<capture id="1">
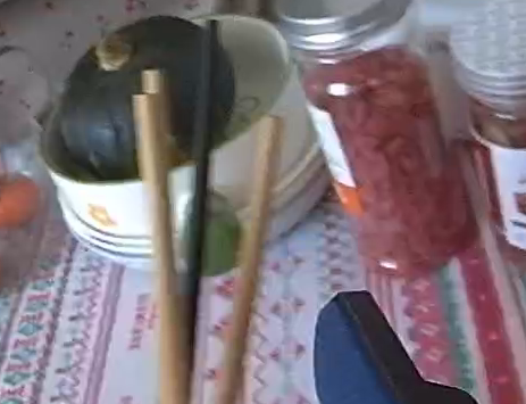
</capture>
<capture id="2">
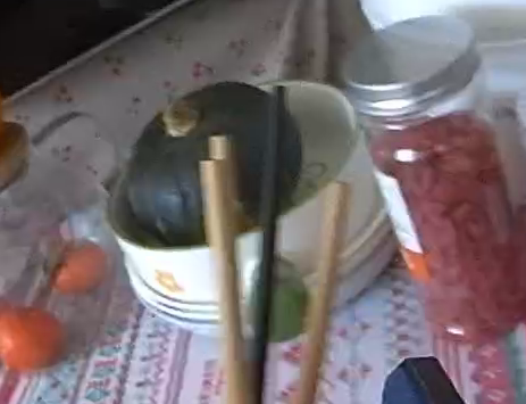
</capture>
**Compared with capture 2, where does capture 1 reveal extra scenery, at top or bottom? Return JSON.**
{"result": "bottom"}

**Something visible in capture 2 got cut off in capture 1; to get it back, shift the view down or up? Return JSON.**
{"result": "up"}

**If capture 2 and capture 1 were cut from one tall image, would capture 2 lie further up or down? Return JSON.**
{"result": "up"}

